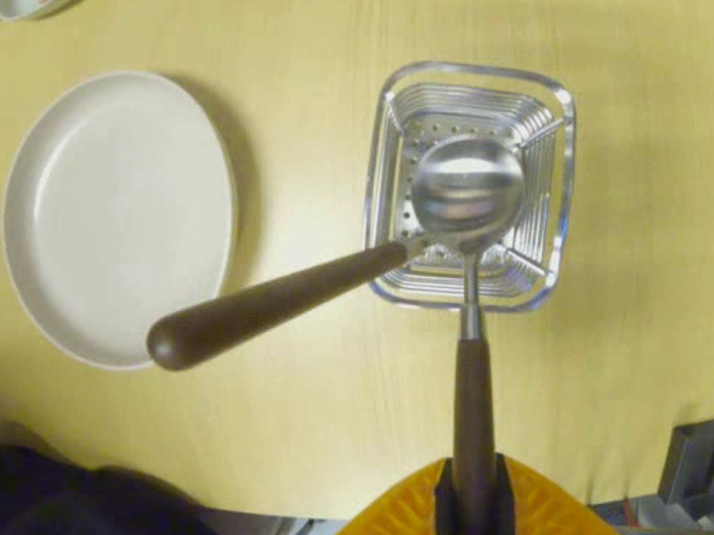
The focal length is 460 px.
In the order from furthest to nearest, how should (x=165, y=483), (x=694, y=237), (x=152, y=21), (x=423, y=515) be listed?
(x=165, y=483), (x=152, y=21), (x=694, y=237), (x=423, y=515)

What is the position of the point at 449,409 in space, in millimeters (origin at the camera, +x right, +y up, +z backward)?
(55, -103, -277)

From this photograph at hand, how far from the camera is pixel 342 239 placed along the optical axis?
0.901 ft

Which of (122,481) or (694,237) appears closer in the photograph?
(694,237)

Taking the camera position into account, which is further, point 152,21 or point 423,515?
point 152,21

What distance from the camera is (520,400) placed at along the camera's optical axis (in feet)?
0.886

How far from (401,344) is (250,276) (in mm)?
105

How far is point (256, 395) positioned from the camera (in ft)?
0.962

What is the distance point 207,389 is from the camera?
298 millimetres

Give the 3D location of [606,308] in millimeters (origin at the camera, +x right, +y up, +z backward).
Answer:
(153, -29, -256)

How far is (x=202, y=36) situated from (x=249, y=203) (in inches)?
5.76

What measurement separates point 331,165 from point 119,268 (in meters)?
0.167

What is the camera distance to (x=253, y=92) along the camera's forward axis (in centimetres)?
27.3

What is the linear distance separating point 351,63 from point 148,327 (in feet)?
0.758

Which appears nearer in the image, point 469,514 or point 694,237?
point 469,514

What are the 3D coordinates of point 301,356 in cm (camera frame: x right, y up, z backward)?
(-3.6, -6.3, -28.6)

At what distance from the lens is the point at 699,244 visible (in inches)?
9.55

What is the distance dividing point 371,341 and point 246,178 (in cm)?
13.8

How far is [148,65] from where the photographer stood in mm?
283

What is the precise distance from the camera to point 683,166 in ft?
0.784

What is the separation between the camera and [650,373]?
0.256 metres

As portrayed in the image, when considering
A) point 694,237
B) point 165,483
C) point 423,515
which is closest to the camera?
point 423,515

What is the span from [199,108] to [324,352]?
0.184m
